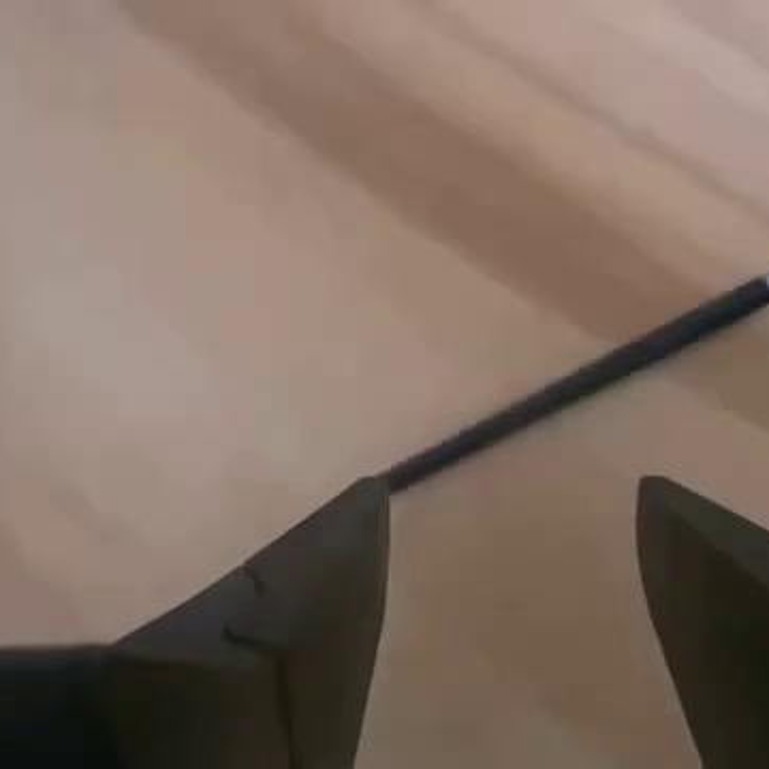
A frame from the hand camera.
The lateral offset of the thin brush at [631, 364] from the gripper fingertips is 1.1in to the right.
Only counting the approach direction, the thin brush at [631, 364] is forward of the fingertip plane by 1.9in.
